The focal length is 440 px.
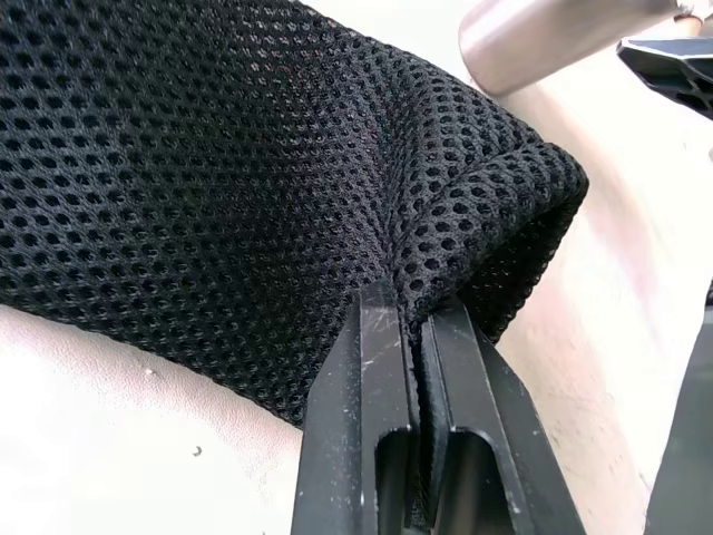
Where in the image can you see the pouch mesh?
(223, 166)

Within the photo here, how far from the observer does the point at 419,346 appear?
69mm

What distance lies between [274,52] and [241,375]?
0.080 metres

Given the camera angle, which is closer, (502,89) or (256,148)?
(256,148)

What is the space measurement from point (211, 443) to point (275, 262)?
1.85 inches

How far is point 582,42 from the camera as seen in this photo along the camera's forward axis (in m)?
0.186

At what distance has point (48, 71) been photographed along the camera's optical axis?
81 millimetres

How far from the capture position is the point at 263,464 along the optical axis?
4.34 inches

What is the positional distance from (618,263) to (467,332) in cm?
23.6

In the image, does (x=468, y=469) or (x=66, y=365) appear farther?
(x=66, y=365)

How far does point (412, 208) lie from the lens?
80 mm

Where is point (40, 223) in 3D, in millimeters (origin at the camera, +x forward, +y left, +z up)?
(79, 58, 8)

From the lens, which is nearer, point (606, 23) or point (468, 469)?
point (468, 469)

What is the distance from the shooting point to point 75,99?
0.083 m

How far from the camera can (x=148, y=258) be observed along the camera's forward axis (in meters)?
0.085

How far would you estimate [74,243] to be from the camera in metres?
0.080

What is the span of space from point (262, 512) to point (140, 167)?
85 mm

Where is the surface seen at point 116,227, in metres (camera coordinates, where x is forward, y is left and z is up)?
(0.083, 0.046, 0.008)
